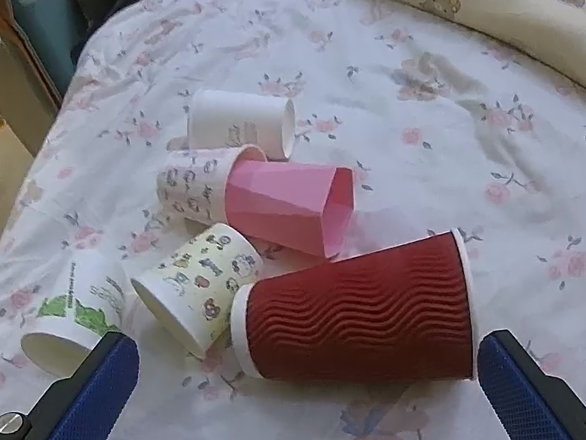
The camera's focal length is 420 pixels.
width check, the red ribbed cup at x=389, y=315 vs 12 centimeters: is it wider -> No
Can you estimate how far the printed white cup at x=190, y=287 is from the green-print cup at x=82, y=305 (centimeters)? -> Close to 7.9 centimeters.
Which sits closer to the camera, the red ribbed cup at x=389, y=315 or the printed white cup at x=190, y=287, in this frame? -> The red ribbed cup, I think.
